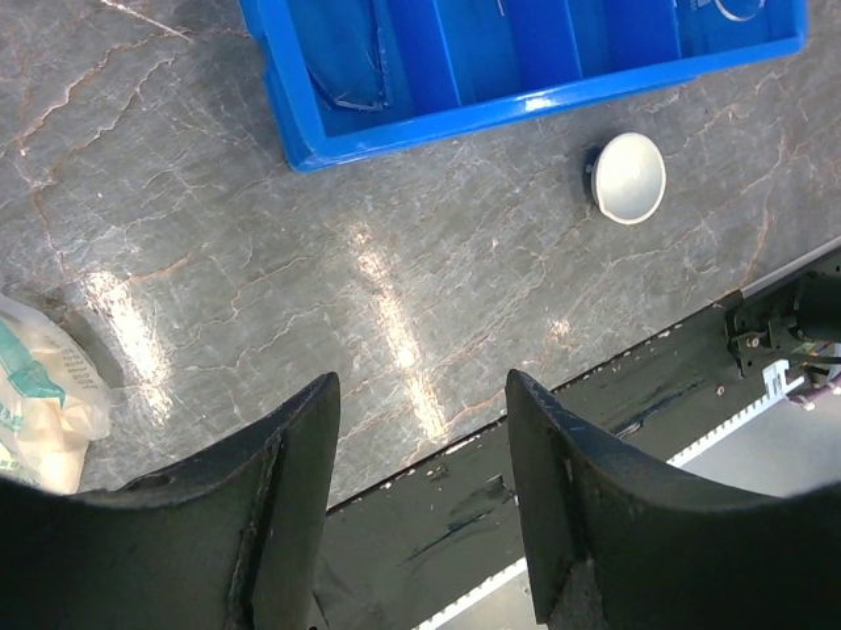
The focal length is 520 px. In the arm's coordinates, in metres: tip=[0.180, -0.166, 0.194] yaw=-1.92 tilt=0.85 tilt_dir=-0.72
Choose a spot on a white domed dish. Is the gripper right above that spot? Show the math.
White domed dish: pixel (628, 171)
Going straight down, the gripper lands at: (311, 319)
Offset right in the image ~ 0.232 m
Offset up in the image ~ 0.102 m
Image right, in the arm's axes = (cos(yaw), sin(yaw)) = (cos(-1.92), sin(-1.92)) = (-0.342, -0.940)
Image up, in the arm's axes = (-sin(yaw), cos(yaw)) = (0.940, -0.342)
Move = offset right * image right + offset up * image up = 0.232 * (-0.342, -0.940) + 0.102 * (0.940, -0.342) = (0.017, -0.253) m
Goal = tip + move = (0.180, -0.166) + (0.017, -0.253) = (0.197, -0.419) m
Length of the move = sqrt(0.017**2 + (-0.253)**2) = 0.254 m
Lined up (within 0.02 m)? 0.254 >= 0.02, so no
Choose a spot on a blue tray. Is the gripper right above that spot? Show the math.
Blue tray: pixel (369, 78)
Going straight down, the gripper lands at: (311, 319)
Offset right in the image ~ 0.038 m
Offset up in the image ~ 0.147 m
Image right, in the arm's axes = (cos(yaw), sin(yaw)) = (cos(-1.92), sin(-1.92)) = (-0.342, -0.940)
Image up, in the arm's axes = (-sin(yaw), cos(yaw)) = (0.940, -0.342)
Move = offset right * image right + offset up * image up = 0.038 * (-0.342, -0.940) + 0.147 * (0.940, -0.342) = (0.125, -0.086) m
Goal = tip + move = (0.180, -0.166) + (0.125, -0.086) = (0.305, -0.252) m
Length of the move = sqrt(0.125**2 + (-0.086)**2) = 0.152 m
Lined up (within 0.02 m)? 0.152 >= 0.02, so no
